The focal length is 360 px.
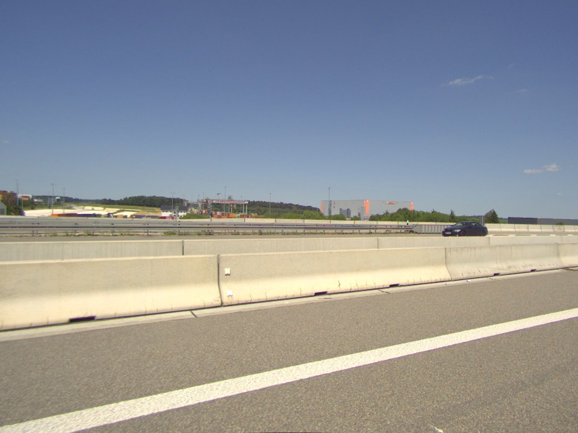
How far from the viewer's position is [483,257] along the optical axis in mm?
9914

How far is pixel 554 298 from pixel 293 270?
5245 mm

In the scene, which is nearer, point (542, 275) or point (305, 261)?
point (305, 261)

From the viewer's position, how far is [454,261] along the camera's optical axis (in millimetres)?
9293

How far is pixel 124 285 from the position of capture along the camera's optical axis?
531cm

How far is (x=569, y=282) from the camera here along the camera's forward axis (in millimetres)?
8655

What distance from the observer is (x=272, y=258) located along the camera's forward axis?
6576mm

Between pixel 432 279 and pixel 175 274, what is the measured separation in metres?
6.05

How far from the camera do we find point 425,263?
342 inches

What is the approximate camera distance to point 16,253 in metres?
6.58

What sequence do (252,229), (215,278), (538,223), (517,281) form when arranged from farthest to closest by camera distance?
(538,223) → (252,229) → (517,281) → (215,278)

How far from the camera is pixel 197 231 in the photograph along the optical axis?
969 inches

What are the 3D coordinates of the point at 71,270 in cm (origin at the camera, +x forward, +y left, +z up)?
(499, 303, -73)

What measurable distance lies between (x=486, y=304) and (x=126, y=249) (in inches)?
282

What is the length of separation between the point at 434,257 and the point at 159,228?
786 inches

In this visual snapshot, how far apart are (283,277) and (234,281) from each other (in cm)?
97

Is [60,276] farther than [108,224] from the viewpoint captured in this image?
No

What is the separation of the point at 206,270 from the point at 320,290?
89.2 inches

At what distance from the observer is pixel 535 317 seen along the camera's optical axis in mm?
5537

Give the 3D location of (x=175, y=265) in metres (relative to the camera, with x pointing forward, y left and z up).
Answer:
(5.71, 1.82, -0.75)

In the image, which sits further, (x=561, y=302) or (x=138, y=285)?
(x=561, y=302)

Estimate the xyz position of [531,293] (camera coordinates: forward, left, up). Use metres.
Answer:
(7.31, -5.01, -1.54)

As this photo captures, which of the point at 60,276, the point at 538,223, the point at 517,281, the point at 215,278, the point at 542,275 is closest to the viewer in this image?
the point at 60,276
